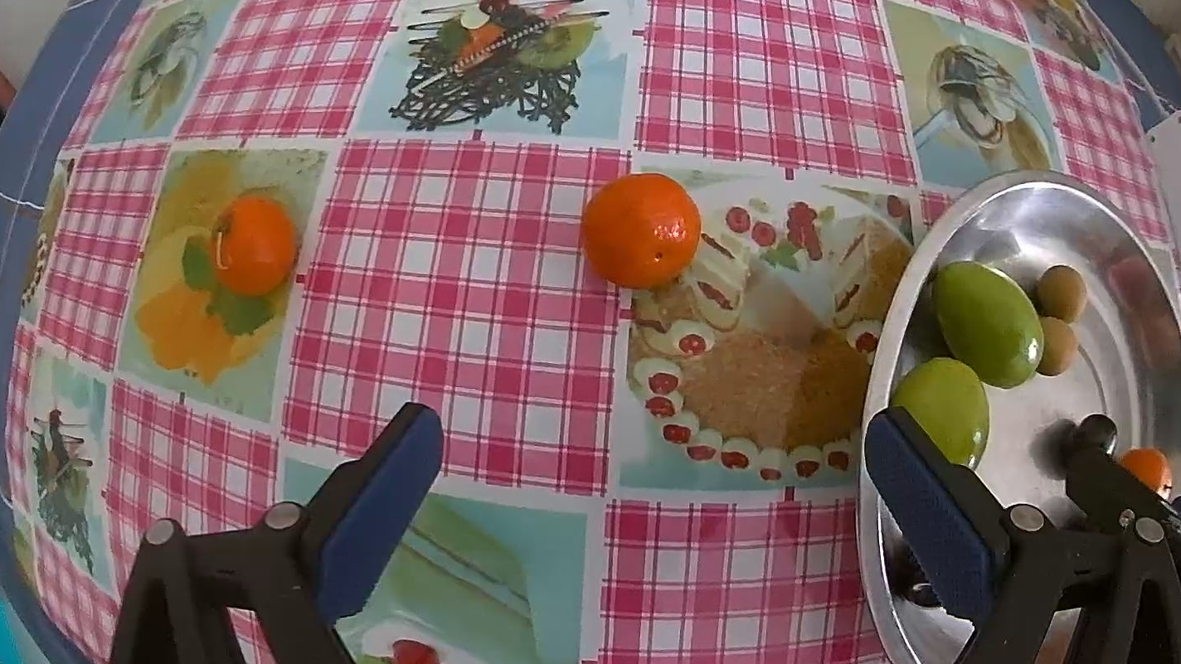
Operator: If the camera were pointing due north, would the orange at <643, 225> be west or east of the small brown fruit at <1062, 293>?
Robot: West.
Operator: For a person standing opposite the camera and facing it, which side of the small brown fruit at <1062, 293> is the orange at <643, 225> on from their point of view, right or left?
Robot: Right.
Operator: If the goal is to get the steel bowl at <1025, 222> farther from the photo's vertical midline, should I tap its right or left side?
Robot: Left.
